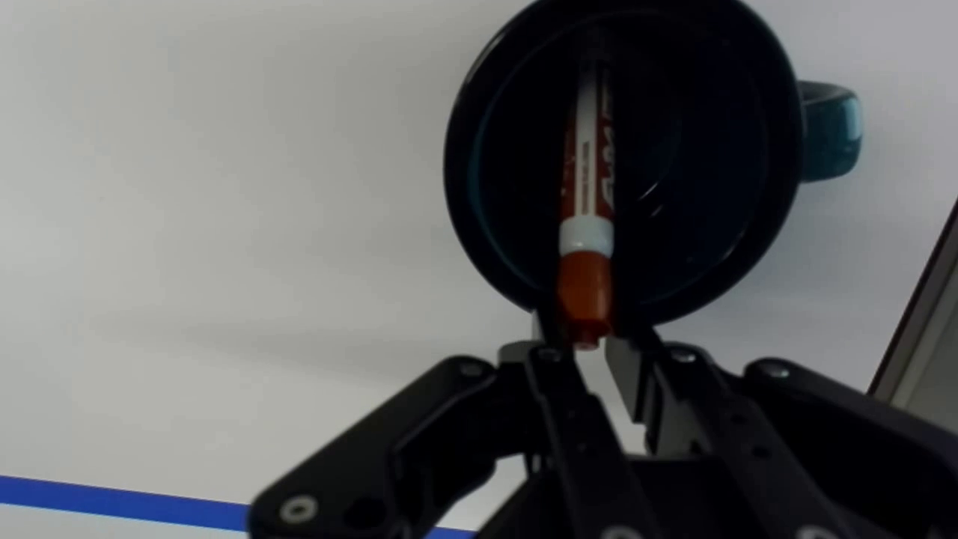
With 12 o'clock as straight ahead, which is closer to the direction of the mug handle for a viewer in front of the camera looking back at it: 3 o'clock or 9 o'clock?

9 o'clock.

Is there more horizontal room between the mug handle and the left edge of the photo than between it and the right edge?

Yes.

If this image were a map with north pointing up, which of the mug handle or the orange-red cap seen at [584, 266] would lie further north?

The mug handle.

